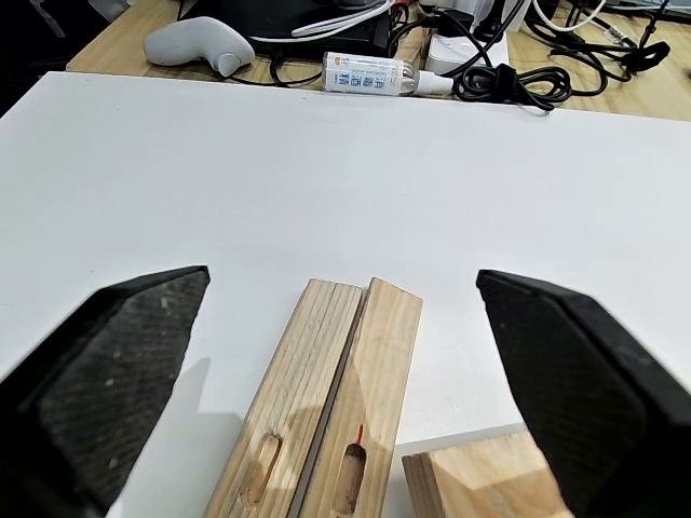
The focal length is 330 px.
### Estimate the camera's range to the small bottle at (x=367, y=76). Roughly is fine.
Depth: 34cm.

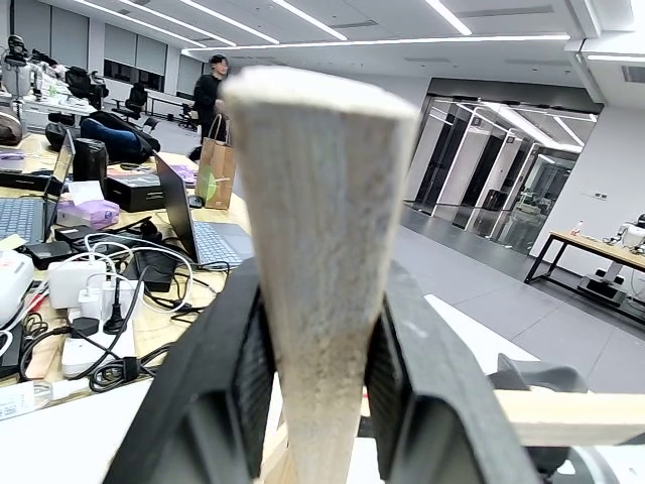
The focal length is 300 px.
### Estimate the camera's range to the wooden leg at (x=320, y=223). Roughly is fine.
Depth: 5cm.

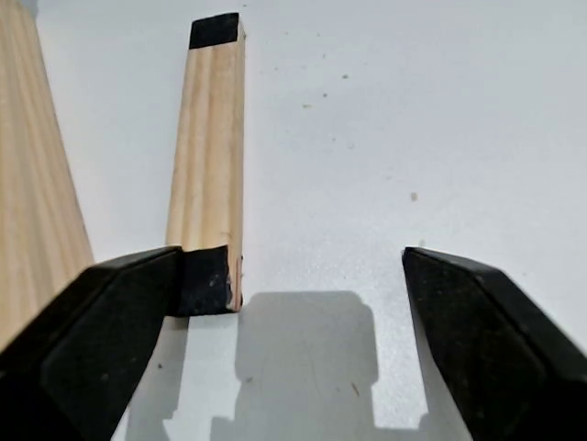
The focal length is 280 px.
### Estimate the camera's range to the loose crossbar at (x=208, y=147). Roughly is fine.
Depth: 11cm.

